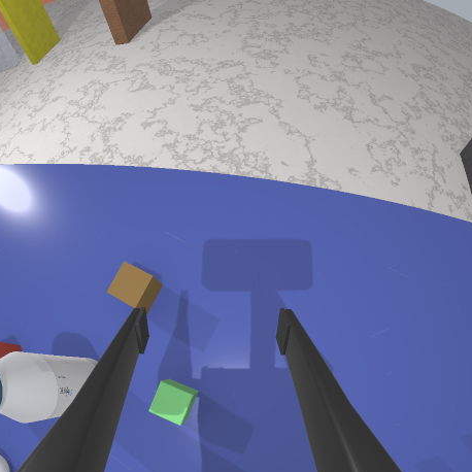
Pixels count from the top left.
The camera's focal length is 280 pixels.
Find the offset of the spot at <217, 397> from the fingertip point, expressed in the gripper frame. I need it in centimetres. Answer in a sentence.
It's 0.5 centimetres to the right, 11.5 centimetres down and 5.1 centimetres forward.
Is the fingertip distance to the bottle near <24, 384> shorter than 20 centimetres? Answer yes or no.
yes
How far forward of the tool tip is the cube near <173, 401>, along the tool axis, in centimetres? Tell me briefly.
3.2 centimetres or so.
Along the line the hand is pointing, how far ahead of the fingertips does the cube near <135, 287> lie, in centimetres? Tell me briefly.
Estimated 9.4 centimetres.
how far sideways is the cube near <173, 401> from the tool tip
I need it in centimetres. Tell me briefly.
Roughly 3.0 centimetres to the left.
